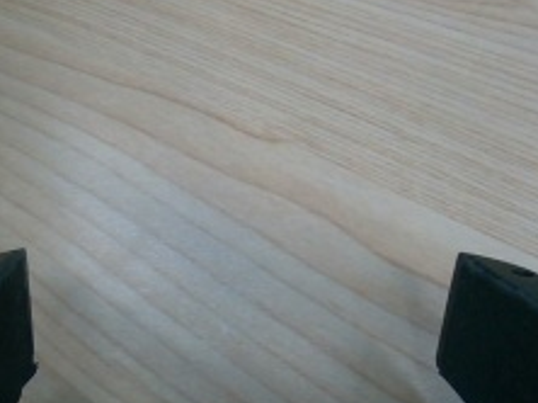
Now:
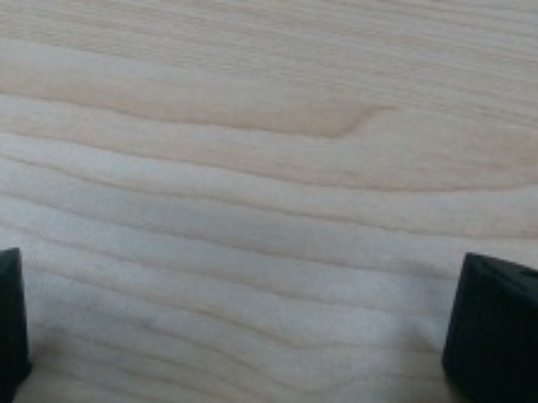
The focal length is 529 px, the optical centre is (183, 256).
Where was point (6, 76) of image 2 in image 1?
[393, 242]
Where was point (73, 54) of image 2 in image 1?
[470, 235]
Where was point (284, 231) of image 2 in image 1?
out of view
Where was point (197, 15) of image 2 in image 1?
out of view
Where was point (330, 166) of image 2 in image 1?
out of view
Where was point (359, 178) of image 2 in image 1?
out of view
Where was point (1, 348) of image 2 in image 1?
on the gripper
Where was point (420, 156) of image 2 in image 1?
out of view
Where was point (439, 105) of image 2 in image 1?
out of view
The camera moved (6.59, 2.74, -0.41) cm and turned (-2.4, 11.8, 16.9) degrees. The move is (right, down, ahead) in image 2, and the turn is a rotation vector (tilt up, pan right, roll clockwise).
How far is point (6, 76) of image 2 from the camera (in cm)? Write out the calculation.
Same point in image 1: (393, 242)
Lens distortion: small
With the camera's turn undone = (393, 242) rotated by (2.4, -11.8, -16.9) degrees = (262, 179)
Shift in x = 262 - 6 = 256 px
Pixels from centre = 262 - 183 = 79 px
Depth = (focal length * move right - pixels from centre * move ahead) / shift = (529 * 6.59 - 79 * (-0.41)) / 256 = (3486.11 - (-32.39)) / 256 = 3518.5 / 256 = 13.7 cm
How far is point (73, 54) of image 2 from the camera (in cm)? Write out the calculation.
Same point in image 1: (470, 235)
Lens distortion: small
With the camera's turn undone = (470, 235) rotated by (2.4, -11.8, -16.9) degrees = (324, 154)
Shift in x = 324 - 73 = 251 px
Pixels from centre = 324 - 183 = 141 px
Depth = (focal length * move right - pixels from centre * move ahead) / shift = (529 * 6.59 - 141 * (-0.41)) / 251 = (3486.11 - (-57.81)) / 251 = 3543.92 / 251 = 14.1 cm
